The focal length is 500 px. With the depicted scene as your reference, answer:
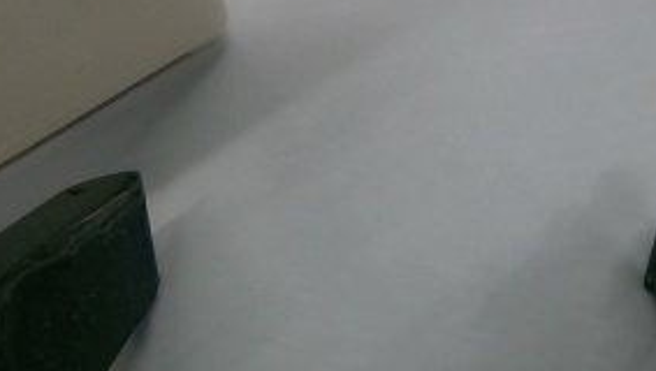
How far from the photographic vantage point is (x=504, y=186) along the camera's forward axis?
0.333ft

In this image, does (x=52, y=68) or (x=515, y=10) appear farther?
(x=515, y=10)

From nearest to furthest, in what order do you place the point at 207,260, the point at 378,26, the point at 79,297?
the point at 79,297 → the point at 207,260 → the point at 378,26

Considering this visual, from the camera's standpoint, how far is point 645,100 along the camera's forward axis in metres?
0.11

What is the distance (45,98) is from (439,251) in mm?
82

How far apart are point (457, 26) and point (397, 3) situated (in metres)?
0.02

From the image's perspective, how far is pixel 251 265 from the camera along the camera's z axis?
0.317 ft

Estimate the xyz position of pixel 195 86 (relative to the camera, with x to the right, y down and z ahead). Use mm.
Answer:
(-29, -22, 115)

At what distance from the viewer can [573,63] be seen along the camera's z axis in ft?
0.37

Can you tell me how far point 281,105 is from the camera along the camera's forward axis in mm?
112

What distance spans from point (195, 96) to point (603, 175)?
0.293ft

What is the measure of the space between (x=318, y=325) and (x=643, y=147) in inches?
3.09

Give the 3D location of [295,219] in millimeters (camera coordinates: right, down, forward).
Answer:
(-6, 7, 100)

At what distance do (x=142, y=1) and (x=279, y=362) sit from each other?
0.240 feet

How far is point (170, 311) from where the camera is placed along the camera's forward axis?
0.09 meters

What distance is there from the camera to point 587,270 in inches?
3.66

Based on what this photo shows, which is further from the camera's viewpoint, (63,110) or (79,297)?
(63,110)

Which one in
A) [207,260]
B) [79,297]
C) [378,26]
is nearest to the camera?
[79,297]

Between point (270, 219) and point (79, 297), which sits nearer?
point (79, 297)

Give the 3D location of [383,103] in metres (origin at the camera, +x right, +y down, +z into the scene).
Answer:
(0.012, -0.018, 0.111)

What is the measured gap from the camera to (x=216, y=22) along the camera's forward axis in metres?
0.12

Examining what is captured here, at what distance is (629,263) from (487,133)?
0.04 m

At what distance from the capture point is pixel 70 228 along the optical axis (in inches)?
2.65
